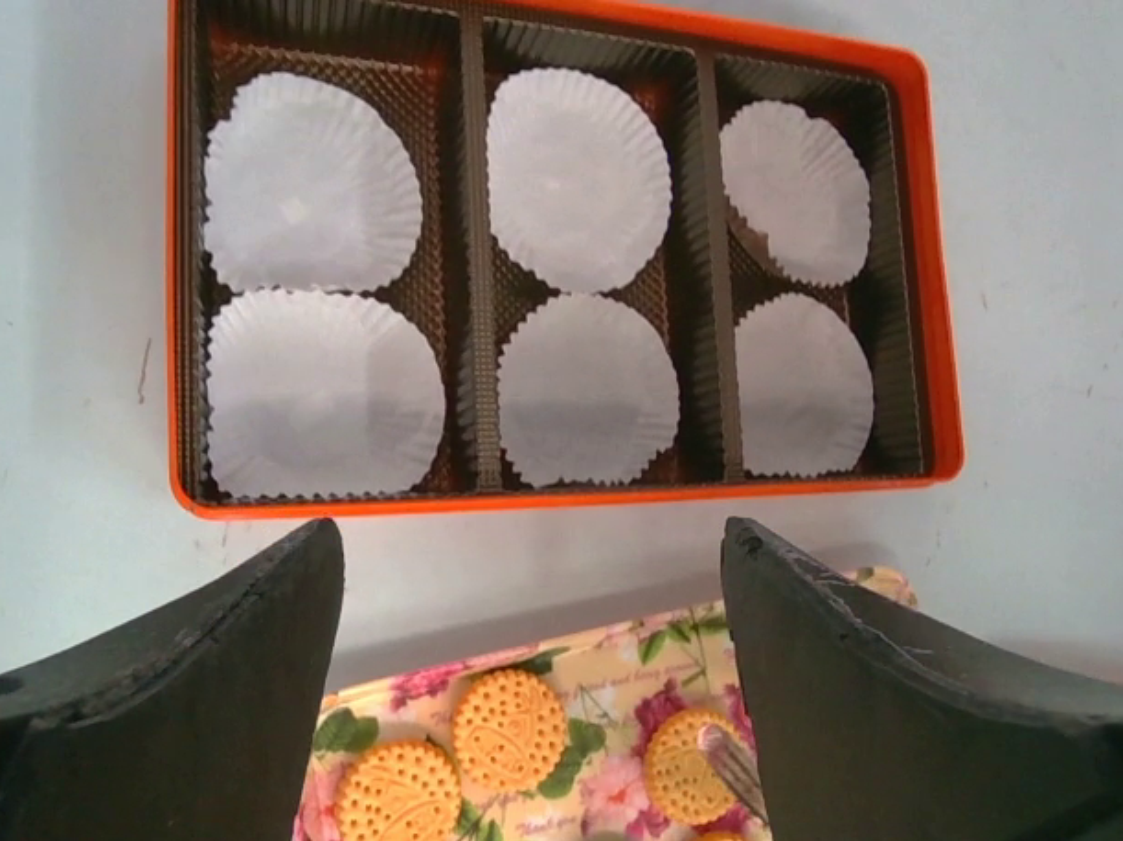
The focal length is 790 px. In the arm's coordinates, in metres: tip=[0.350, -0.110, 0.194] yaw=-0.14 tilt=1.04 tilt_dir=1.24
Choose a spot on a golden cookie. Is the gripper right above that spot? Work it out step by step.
Golden cookie: pixel (396, 803)
Where the gripper would land: (392, 543)
Offset right in the image ≈ 0.001 m
Offset up in the image ≈ -0.099 m
Image right, in the arm's axes = (cos(yaw), sin(yaw)) = (cos(-0.14), sin(-0.14)) = (0.990, -0.140)
Image up, in the arm's axes = (-sin(yaw), cos(yaw)) = (0.140, 0.990)
Move = offset right × image right + offset up × image up = 0.001 × (0.990, -0.140) + (-0.099) × (0.140, 0.990) = (-0.013, -0.098) m
Goal = tip + move = (0.350, -0.110) + (-0.013, -0.098) = (0.337, -0.208) m
Length of the move = √((-0.013)² + (-0.098)²) = 0.099 m
Lined up (within 0.02 m)? 0.099 ≥ 0.02, so no
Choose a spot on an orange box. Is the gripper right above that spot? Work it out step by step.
Orange box: pixel (423, 56)
Where the gripper would land: (392, 543)
Offset right in the image ≈ 0.004 m
Offset up in the image ≈ 0.202 m
Image right, in the arm's axes = (cos(yaw), sin(yaw)) = (cos(-0.14), sin(-0.14)) = (0.990, -0.140)
Image up, in the arm's axes = (-sin(yaw), cos(yaw)) = (0.140, 0.990)
Move = offset right × image right + offset up × image up = 0.004 × (0.990, -0.140) + 0.202 × (0.140, 0.990) = (0.032, 0.199) m
Goal = tip + move = (0.350, -0.110) + (0.032, 0.199) = (0.382, 0.089) m
Length of the move = √(0.032² + 0.199²) = 0.202 m
Lined up (within 0.02 m)? 0.202 ≥ 0.02, so no
